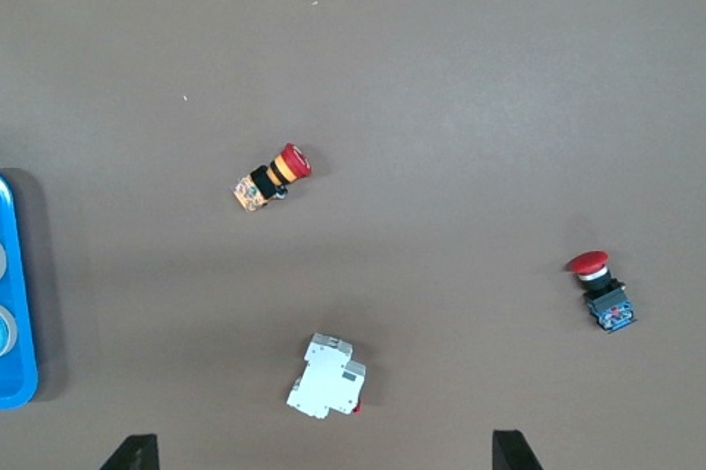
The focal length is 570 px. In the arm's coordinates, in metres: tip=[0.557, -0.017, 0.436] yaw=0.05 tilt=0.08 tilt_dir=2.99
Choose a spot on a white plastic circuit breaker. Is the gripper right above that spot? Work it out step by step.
White plastic circuit breaker: at (332, 380)
Going straight down, the gripper lands at: (381, 251)
Offset right in the image ≈ -0.051 m
Offset up in the image ≈ -0.129 m
Image right, in the arm's axes = (cos(yaw), sin(yaw)) = (cos(0.05), sin(0.05)) = (0.999, 0.050)
Image up, in the arm's axes = (-sin(yaw), cos(yaw)) = (-0.050, 0.999)
Move = offset right × image right + offset up × image up = -0.051 × (0.999, 0.050) + (-0.129) × (-0.050, 0.999) = (-0.044, -0.131) m
New position = tip + move = (0.557, -0.017) + (-0.044, -0.131) = (0.513, -0.148) m
Length of the move = √((-0.044)² + (-0.131)²) = 0.138 m
Lined up (within 0.02 m)? 0.138 ≥ 0.02, so no
